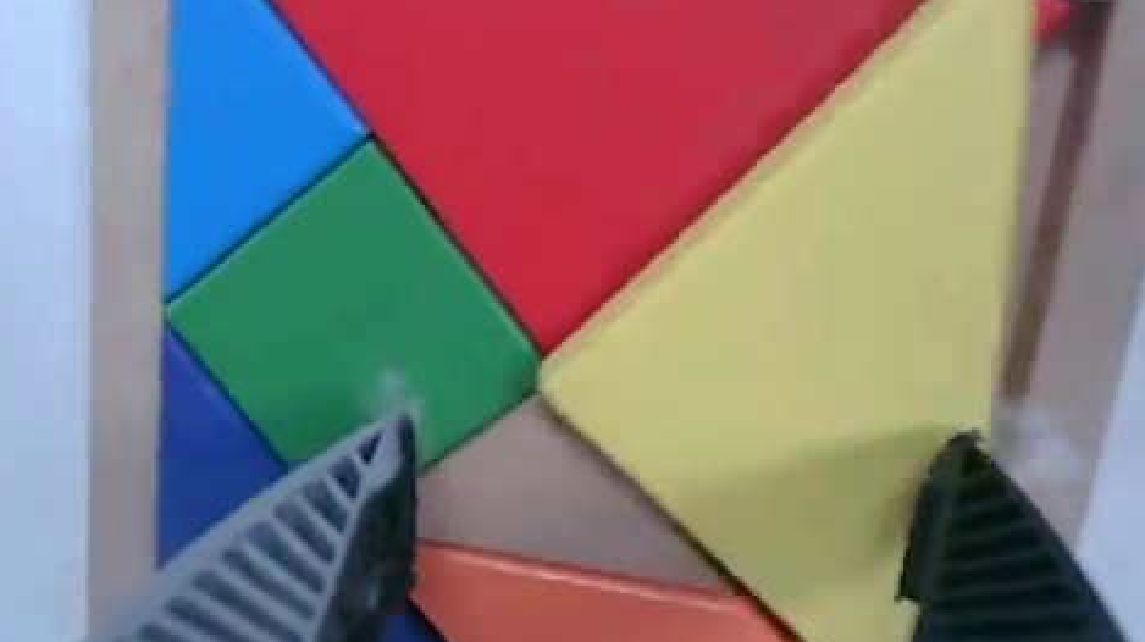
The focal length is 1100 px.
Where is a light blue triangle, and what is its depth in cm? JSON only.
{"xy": [242, 120], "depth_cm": 13.0}
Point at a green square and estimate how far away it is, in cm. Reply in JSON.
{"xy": [352, 313], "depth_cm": 13.3}
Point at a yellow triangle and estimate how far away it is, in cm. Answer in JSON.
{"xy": [811, 360], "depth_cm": 12.4}
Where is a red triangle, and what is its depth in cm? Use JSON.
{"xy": [555, 67], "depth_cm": 12.4}
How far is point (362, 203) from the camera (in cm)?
13.0
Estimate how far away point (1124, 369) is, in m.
0.129
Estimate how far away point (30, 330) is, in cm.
15.1
